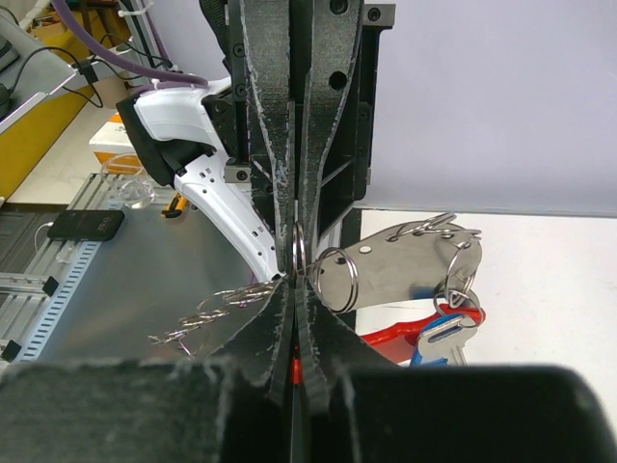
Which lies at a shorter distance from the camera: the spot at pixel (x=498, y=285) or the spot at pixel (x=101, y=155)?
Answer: It's the spot at pixel (x=498, y=285).
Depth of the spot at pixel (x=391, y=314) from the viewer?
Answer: I'd say 25.5 inches.
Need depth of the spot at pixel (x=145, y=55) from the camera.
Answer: The camera is 24.9 inches from the spot at pixel (x=145, y=55).
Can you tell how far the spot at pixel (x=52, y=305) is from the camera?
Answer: 28.0 inches or so.
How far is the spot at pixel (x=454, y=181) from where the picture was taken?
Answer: The spot at pixel (x=454, y=181) sits about 31.1 inches away.
